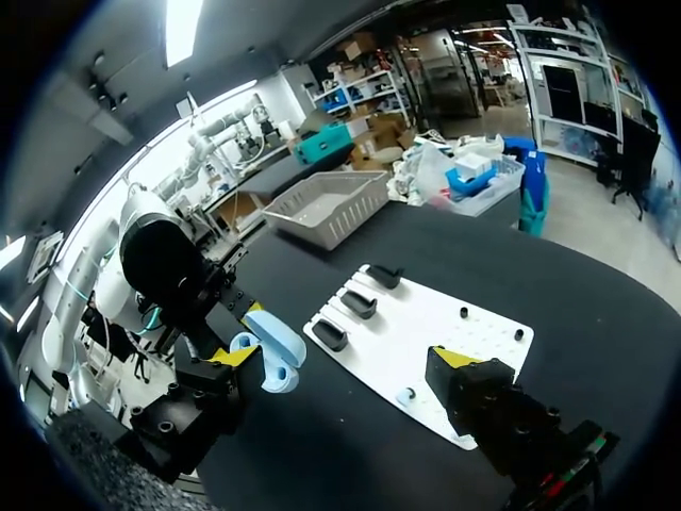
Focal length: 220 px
### Looking at this photo, is pixel (313, 106) or pixel (223, 235) farther from where the picture was taken?
pixel (313, 106)

### closer one? pixel (422, 105) / pixel (324, 169)
pixel (324, 169)

### Roughly how far is pixel (324, 169) from pixel (223, 244) in the actual scene in feet?
8.6 ft

### Can you estimate how far pixel (313, 106) is from pixel (501, 353) in feet?
18.1 ft

### Tell me how far into the scene pixel (223, 244) sits, measured from the camera. Give it in feet.
10.7 ft

### From the camera's point of view, is pixel (335, 314) or pixel (501, 353) farther away?
pixel (335, 314)

